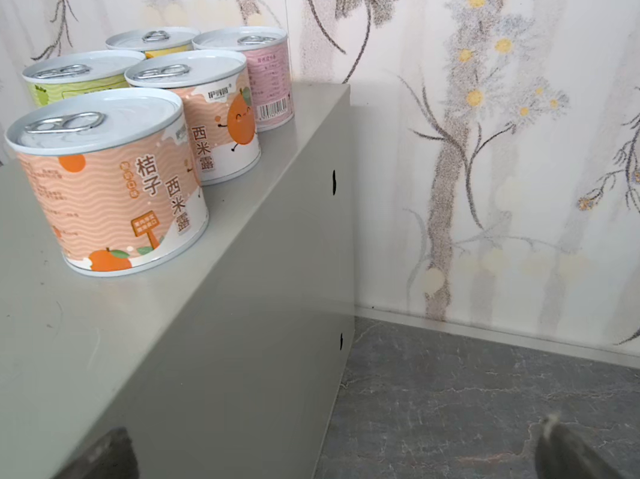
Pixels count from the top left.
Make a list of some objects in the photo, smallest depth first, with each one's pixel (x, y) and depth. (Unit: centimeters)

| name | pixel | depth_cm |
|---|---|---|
| orange tin can | [112, 174] | 17.1 |
| white can lid | [93, 121] | 19.4 |
| orange tin can | [214, 87] | 23.9 |
| white can lid | [193, 68] | 26.4 |
| white can lid | [84, 66] | 27.7 |
| pink tin can | [265, 49] | 30.3 |
| white can lid | [244, 38] | 32.9 |
| white can lid | [163, 38] | 34.3 |

